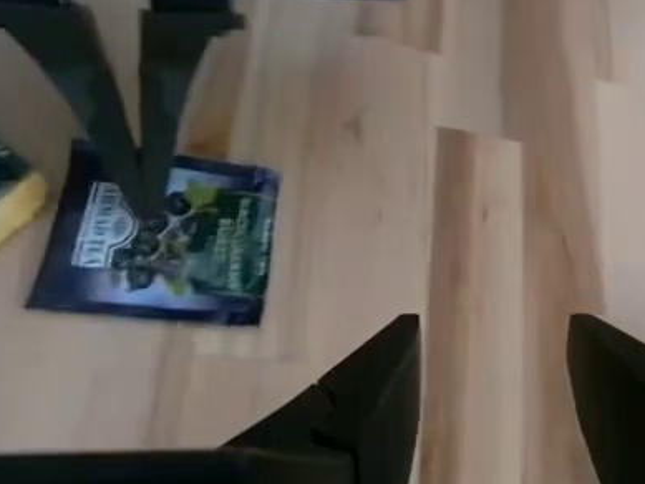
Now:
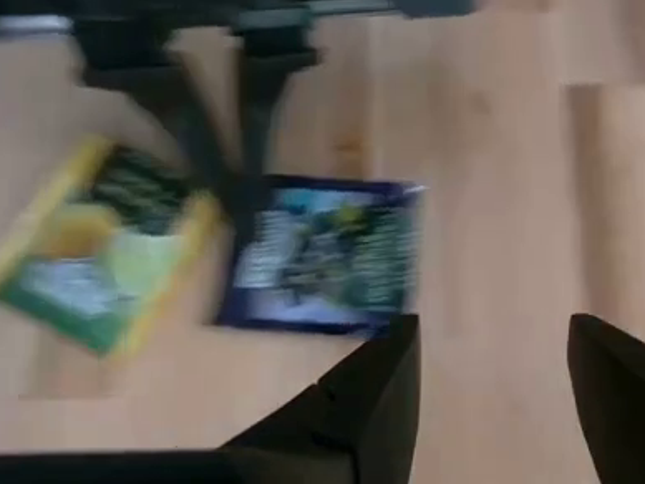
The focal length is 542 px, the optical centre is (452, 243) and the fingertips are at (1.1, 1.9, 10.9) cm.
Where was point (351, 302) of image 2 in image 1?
[199, 288]
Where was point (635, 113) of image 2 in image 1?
[502, 166]
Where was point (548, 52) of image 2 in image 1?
[428, 92]
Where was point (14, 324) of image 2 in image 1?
out of view
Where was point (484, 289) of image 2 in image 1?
[334, 297]
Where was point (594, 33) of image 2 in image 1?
[473, 84]
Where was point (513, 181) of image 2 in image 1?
[374, 205]
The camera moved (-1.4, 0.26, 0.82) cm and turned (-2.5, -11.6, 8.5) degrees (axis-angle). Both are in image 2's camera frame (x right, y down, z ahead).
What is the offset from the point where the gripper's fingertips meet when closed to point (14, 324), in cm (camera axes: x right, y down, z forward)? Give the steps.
Same point in image 1: out of view, so can't triangulate
Estimated depth ≈ 20.1 cm
Right of the camera ≈ -16.5 cm
Down from the camera ≈ 3.0 cm
From the fingertips = (right, down, depth) − fingertips = (-16.5, 3.0, 20.1) − (1.1, 1.9, 10.9) = (-17.6, 1.1, 9.2) cm
Between the fingers? no
